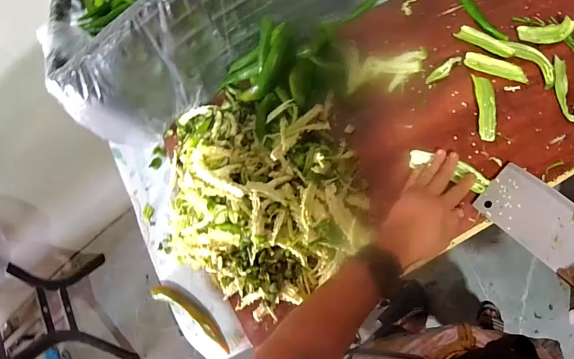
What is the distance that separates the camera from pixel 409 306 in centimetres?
42.7

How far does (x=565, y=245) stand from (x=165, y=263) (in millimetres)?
595

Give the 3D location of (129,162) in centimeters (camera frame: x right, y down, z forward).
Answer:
(-30.5, -3.9, 69.2)

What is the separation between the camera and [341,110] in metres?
0.571

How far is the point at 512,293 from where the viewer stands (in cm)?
101.7

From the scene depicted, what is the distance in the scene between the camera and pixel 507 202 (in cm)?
43.6

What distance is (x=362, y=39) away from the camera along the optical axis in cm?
57.7

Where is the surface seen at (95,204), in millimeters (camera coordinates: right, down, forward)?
(-878, 83, 1579)

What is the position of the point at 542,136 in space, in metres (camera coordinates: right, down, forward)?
(0.359, -0.073, 0.459)

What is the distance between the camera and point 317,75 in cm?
58.0

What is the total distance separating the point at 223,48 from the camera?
0.566 meters

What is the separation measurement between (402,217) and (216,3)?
0.370 m

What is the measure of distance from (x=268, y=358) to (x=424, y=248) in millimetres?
230

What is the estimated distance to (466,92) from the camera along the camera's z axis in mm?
508

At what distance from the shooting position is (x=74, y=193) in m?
1.636
